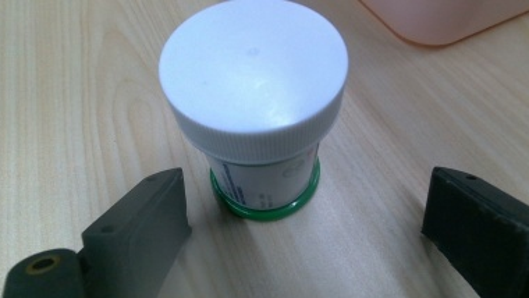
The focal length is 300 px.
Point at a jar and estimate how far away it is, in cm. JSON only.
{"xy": [258, 105], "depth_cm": 5.9}
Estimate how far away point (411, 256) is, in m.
0.098
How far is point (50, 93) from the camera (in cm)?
13.3
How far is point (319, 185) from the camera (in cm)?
11.0
